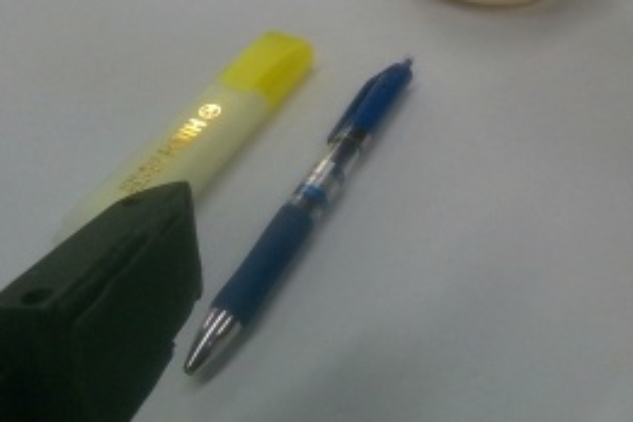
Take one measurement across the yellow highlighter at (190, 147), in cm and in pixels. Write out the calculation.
Real size ≈ 2.3 cm
Edges: (170, 125), (214, 173)
Apparent size = √((214 − 170)² + (173 − 125)²) = 65 px
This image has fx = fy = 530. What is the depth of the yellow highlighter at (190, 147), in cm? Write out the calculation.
Distance = focal length × real size ÷ apparent size = 530 × 2.3 ÷ 65 = 18.8 cm
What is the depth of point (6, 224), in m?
0.17
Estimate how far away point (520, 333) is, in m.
0.15
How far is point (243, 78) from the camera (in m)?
0.20
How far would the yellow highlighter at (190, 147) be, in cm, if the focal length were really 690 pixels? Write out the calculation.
Distance = focal length × real size ÷ apparent size = 690 × 2.3 ÷ 65 = 24.4 cm
